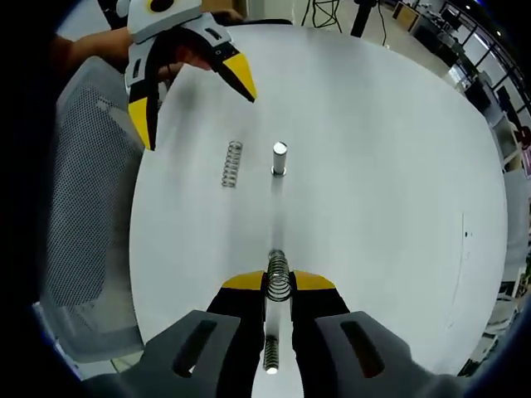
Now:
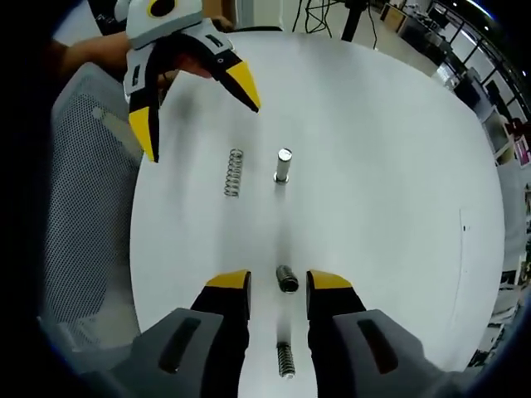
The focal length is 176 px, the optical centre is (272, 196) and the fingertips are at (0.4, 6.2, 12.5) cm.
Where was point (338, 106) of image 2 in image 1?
[341, 101]
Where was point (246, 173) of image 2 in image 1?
[244, 165]
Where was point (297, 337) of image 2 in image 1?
[285, 331]
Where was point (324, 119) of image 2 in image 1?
[325, 114]
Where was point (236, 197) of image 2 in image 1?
[233, 188]
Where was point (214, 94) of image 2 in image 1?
[215, 86]
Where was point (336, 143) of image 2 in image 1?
[336, 138]
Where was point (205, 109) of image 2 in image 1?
[206, 101]
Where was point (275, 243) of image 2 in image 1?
[271, 236]
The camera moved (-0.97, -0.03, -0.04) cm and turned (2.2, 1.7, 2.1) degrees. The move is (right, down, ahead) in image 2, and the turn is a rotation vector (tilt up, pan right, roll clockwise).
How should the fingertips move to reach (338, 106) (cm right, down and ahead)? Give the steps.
Same point in image 1: (341, 101)
Lens distortion: too large to triangulate
Depth ≈ 23.5 cm
Right of the camera ≈ 10.3 cm
Down from the camera ≈ -14.0 cm
Offset = (right, down, depth) − fingertips = (10.3, -14.0, 23.5) − (0.4, 6.2, 12.5) = (9.9, -20.2, 11.0) cm
Between the fingers? no
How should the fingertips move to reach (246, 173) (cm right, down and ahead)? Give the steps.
Same point in image 1: (244, 165)
Lens distortion: small
Without the rotation = (244, 165) rotated by (-2.2, -1.7, -2.1) degrees = (238, 173)
Shift in x = 238 − 246 = -8 px, too small to triangulate
Depth ≈ 20.2 cm
Right of the camera = (x − centre x) × depth ÷ focal length = (246 − 272) × 20.2 ÷ 176 = -3.0 cm
Down from the camera = (y − centre y) × depth ÷ focal length = (173 − 196) × 20.2 ÷ 176 = -2.6 cm
Offset = (right, down, depth) − fingertips = (-3.0, -2.6, 20.2) − (0.4, 6.2, 12.5) = (-3.4, -8.8, 7.7) cm
Between the fingers? no
